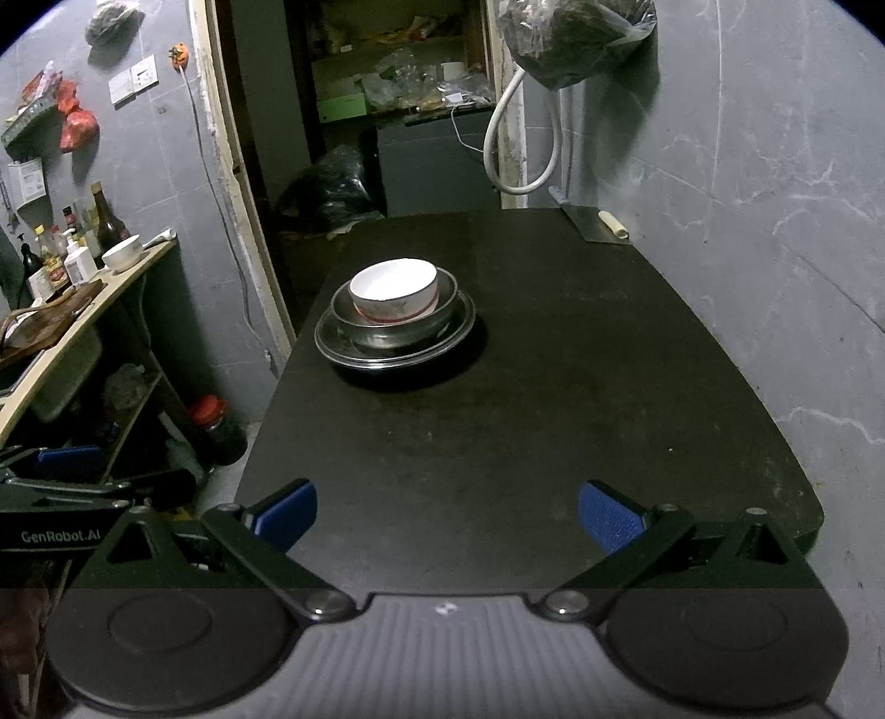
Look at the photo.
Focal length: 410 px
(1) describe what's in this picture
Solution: A gripper's open jaws face a dark table with stacked dishes on it, in a grey-walled room with a cluttered wooden counter to the left.
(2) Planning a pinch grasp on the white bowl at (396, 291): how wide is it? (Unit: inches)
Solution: about 3.3 inches
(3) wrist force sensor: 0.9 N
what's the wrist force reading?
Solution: The wrist force sensor reads 0.9 N.
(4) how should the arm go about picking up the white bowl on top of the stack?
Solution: Grip it gently by the rim and lift straight up so the dishes under it don't shift.
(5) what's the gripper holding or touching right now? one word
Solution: nothing
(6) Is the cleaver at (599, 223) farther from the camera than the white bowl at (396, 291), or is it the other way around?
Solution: the cleaver
